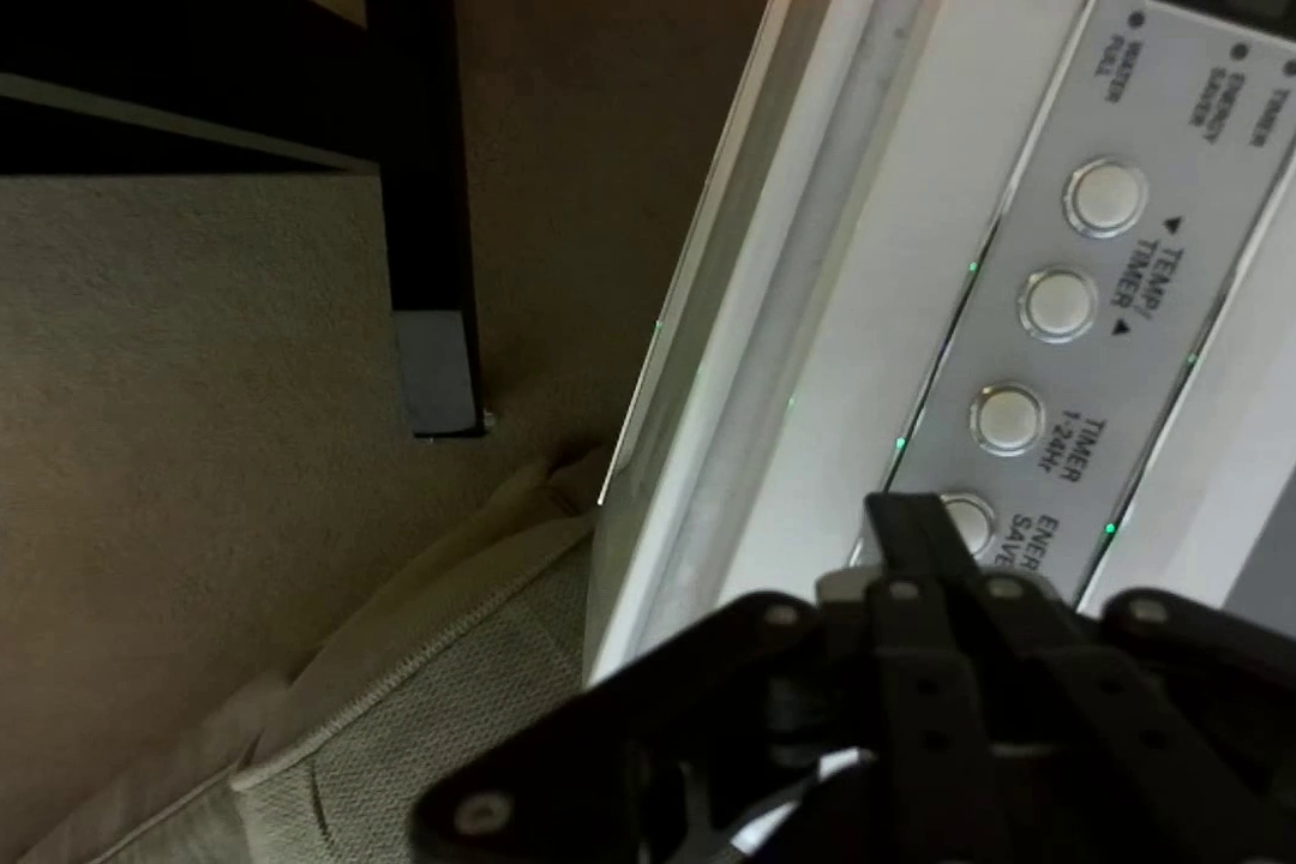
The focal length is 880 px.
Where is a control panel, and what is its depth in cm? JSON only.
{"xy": [1077, 371], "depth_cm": 18.2}
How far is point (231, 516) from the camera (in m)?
1.101
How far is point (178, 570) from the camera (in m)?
1.119
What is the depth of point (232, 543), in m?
1.109
